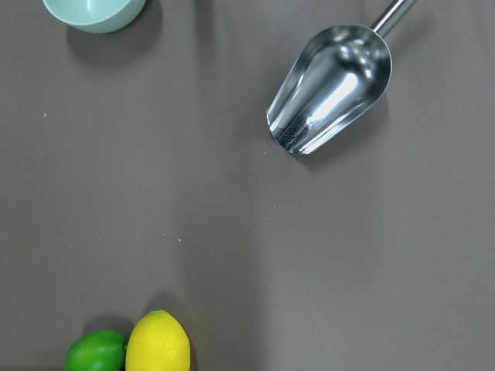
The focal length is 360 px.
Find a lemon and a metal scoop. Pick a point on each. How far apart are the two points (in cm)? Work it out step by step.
Lemon: at (158, 347), depth ~ 35.9 cm
Metal scoop: at (339, 75), depth ~ 39.5 cm
Offset in the image plane ~ 34.2 cm
Depth offset = 39.5 - 35.9 = 3.6 cm
Distance = sqrt(offset in the image plane**2 + depth offset**2) = sqrt(34.2**2 + 3.6**2) = 34.4 cm
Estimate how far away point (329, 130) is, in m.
0.39
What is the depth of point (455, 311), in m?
0.37
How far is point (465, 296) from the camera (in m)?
0.37
